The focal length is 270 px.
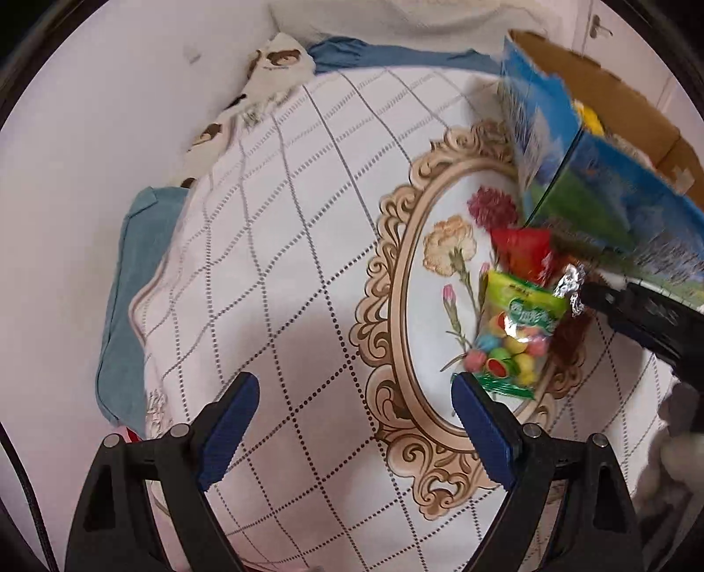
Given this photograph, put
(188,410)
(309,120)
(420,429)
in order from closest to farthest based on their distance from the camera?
(420,429), (188,410), (309,120)

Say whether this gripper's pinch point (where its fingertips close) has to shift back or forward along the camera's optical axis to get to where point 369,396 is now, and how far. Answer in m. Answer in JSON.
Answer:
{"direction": "forward", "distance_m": 0.061}

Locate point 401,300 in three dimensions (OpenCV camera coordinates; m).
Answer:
(0.034, 0.000, 0.204)

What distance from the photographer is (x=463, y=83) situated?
23.7 centimetres

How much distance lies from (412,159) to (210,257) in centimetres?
22.5

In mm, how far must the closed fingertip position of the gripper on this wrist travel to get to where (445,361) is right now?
89

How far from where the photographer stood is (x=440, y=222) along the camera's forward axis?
208mm

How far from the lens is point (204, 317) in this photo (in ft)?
0.763

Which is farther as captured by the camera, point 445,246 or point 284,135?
point 284,135

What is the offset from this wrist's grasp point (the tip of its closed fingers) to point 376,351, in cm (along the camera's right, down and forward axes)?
(1.6, 0.3, 6.8)

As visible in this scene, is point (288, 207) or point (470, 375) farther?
point (288, 207)

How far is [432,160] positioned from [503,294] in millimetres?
135

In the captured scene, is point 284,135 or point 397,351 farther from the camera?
point 284,135

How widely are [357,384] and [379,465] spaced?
0.068 metres

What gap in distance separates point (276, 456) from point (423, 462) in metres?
0.120

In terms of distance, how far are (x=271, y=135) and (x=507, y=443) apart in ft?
1.223

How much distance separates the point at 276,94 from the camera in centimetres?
31.7

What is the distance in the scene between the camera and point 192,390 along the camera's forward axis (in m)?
0.221

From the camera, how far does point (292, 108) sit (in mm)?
288

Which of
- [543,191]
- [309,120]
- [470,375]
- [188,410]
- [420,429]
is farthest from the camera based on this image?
[309,120]

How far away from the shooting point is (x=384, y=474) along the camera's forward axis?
177 mm

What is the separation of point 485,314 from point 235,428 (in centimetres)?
17.5

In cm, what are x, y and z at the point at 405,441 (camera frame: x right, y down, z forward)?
(3.7, 10.5, 18.0)

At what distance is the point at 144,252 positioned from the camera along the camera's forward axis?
21.83 inches

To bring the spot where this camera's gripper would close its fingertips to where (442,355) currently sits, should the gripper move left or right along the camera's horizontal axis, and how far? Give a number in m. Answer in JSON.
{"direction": "right", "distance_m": 0.065}

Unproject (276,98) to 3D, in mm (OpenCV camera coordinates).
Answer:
(-120, -305, 312)

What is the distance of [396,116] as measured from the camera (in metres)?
0.241
